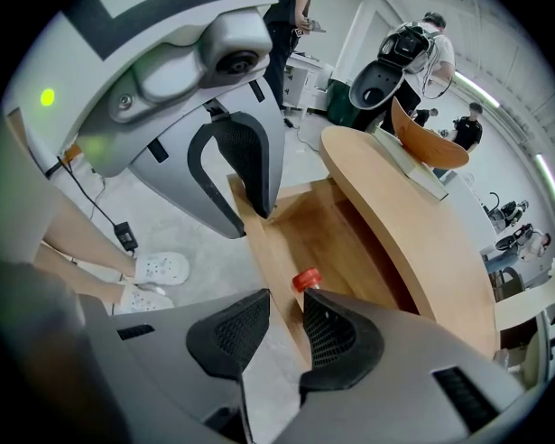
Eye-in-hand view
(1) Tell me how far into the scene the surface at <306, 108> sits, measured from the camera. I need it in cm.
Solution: 146.3 cm
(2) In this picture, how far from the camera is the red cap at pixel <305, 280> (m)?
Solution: 0.133 m
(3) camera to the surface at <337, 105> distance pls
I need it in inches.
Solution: 63.0 in
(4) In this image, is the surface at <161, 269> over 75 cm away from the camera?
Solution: no
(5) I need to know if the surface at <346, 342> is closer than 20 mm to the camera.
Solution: no
